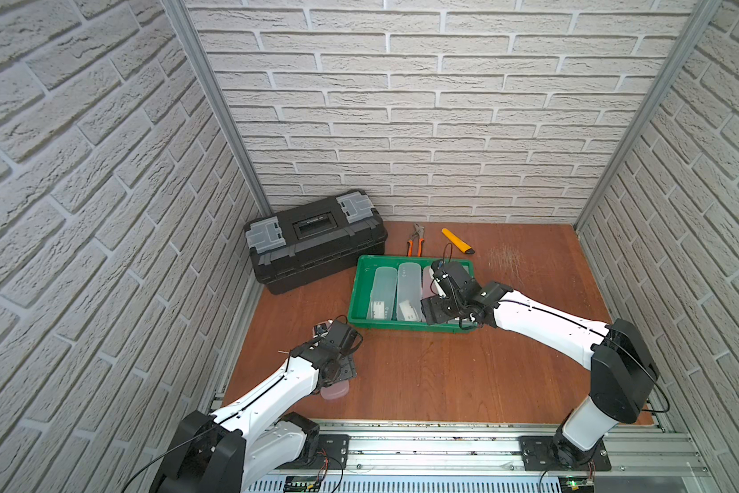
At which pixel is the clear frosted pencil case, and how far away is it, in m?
(380, 306), 0.980 m
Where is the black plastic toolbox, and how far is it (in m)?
(285, 247), 0.928 m
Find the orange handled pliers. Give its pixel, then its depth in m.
(420, 230), 1.205 m
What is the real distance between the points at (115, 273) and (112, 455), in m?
0.34
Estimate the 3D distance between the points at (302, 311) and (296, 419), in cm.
37.9
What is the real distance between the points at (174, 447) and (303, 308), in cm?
59.5
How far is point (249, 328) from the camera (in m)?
0.96
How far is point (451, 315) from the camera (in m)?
0.75
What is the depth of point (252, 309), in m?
1.03
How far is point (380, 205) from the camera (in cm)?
120.1
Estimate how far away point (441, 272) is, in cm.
67.5
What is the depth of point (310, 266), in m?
0.98
